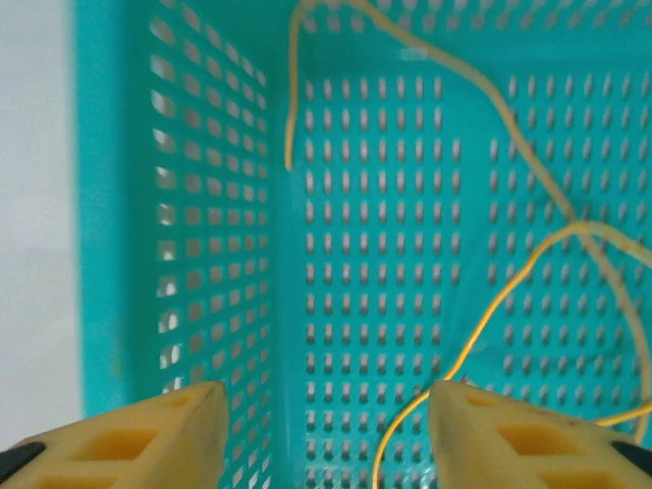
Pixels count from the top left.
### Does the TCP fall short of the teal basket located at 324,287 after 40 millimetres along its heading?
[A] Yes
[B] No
A

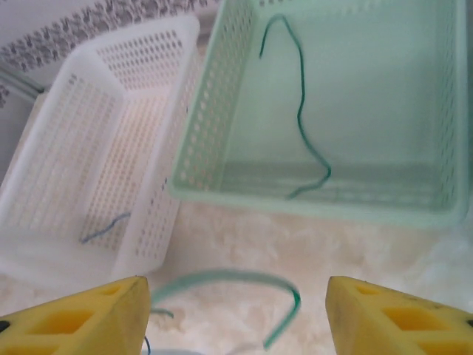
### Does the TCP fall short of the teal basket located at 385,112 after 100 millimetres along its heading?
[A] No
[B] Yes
B

